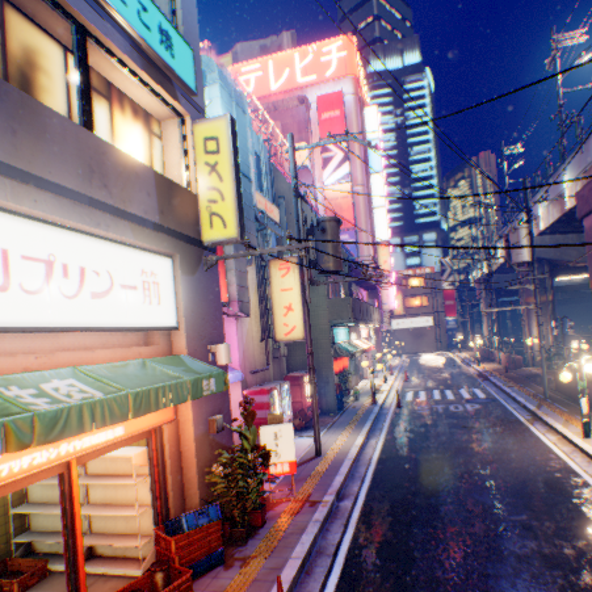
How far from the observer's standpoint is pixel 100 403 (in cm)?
451

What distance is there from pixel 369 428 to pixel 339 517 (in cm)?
755

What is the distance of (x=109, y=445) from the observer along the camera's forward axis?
581 centimetres

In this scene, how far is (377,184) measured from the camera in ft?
142

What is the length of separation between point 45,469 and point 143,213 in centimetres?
401

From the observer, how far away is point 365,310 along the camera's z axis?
24.9 m

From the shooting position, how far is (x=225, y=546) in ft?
24.0

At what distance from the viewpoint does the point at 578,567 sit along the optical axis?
5.98 meters

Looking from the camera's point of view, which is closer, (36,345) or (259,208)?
(36,345)

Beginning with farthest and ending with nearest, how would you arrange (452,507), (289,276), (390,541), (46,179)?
(289,276), (452,507), (390,541), (46,179)

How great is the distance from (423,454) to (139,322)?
958 cm

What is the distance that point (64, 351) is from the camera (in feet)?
18.8

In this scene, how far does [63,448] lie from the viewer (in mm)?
5118

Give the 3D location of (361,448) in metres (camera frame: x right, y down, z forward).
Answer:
(2.19, 5.09, 13.53)

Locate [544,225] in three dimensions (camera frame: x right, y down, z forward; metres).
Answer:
(16.07, -4.49, 27.19)

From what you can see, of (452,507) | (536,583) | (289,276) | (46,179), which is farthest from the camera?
(289,276)

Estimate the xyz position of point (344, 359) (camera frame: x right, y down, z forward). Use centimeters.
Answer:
(275, 360, 2330)

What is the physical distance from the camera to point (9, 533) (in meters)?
7.42

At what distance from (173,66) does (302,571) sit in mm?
9376

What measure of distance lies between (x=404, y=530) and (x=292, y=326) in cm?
974

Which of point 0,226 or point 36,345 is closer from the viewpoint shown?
point 0,226

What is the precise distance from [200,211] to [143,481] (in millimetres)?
5265

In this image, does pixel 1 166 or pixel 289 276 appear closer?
pixel 1 166
